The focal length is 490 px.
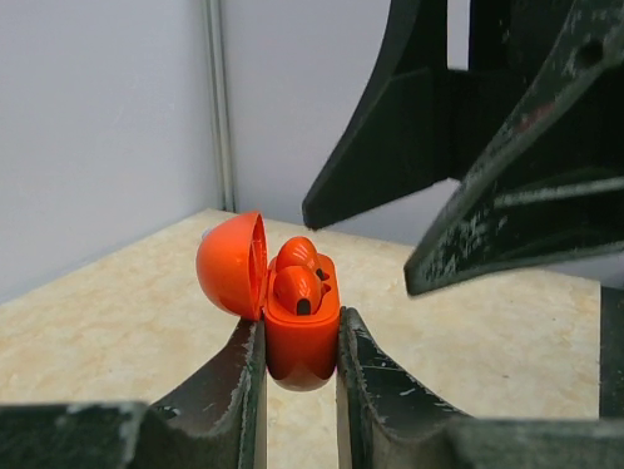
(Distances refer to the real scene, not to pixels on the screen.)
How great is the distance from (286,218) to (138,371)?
52.5cm

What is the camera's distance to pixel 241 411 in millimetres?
78

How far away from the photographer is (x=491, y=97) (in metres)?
0.198

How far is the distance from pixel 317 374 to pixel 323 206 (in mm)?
86

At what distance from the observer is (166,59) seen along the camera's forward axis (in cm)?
83.4

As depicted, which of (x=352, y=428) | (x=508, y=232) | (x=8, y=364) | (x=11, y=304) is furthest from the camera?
(x=11, y=304)

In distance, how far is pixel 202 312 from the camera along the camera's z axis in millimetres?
620

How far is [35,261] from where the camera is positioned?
0.688 meters

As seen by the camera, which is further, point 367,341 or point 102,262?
point 102,262

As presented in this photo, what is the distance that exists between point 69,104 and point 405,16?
2.065 ft

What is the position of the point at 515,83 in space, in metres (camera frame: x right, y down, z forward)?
(0.076, -0.057, 0.187)

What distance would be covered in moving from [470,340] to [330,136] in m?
0.460

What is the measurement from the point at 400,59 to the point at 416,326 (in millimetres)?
441

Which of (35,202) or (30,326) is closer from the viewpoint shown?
(30,326)

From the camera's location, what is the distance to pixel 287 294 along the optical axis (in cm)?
12.4

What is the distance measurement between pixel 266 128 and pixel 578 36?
0.831 metres

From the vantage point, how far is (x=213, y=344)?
55.6cm

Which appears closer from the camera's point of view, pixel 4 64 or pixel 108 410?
pixel 108 410

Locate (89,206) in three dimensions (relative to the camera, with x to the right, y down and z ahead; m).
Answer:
(-0.345, -0.044, 0.754)

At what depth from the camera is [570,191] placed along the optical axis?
5.96 inches

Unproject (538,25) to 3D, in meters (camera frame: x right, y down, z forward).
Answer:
(0.078, -0.072, 0.171)

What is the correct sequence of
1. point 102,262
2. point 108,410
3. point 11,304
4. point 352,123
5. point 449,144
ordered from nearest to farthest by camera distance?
point 108,410 < point 352,123 < point 449,144 < point 11,304 < point 102,262

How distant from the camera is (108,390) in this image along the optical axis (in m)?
0.481
